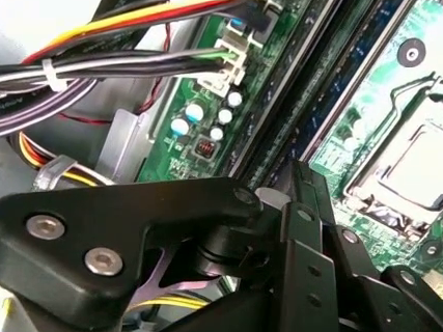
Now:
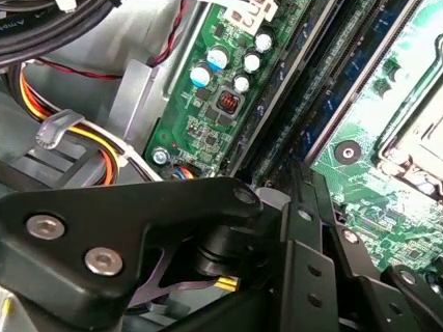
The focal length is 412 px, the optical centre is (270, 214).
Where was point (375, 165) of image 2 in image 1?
[340, 201]
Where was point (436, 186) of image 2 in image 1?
[397, 219]
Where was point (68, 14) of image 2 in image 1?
[60, 92]
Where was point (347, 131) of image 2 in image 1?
hidden
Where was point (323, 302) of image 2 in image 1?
on the gripper
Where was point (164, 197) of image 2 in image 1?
on the gripper
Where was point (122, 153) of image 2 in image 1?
hidden
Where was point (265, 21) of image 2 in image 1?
[236, 80]
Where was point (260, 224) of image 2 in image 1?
on the gripper
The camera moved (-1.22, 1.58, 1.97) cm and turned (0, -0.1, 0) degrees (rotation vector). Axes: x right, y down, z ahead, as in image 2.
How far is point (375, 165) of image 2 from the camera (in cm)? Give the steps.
In image 1: (340, 201)
Lens distortion: small
With the camera's turn undone = (340, 201) rotated by (0, 0.1, 0) degrees = (341, 201)
Shift in y = 201 - 165 = 36 px
Pixels from centre = 201 - 214 = -13 px
Depth = (focal length * move down - pixels from centre * move ahead) / shift = (412 * 1.58 - (-13) * 1.97) / 36 = (650.96 - (-25.61)) / 36 = 676.57 / 36 = 18.8 cm
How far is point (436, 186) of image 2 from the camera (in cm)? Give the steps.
In image 1: (397, 219)
Lens distortion: small
With the camera's turn undone = (397, 219) rotated by (0, 0.1, 0) degrees = (398, 219)
Shift in x = 398 - 436 = -38 px
Pixels from centre = 398 - 270 = 128 px
Depth = (focal length * move right - pixels from centre * move ahead) / shift = (412 * (-1.22) - 128 * 1.97) / (-38) = (-502.64 - 252.16) / (-38) = -754.8 / (-38) = 19.9 cm
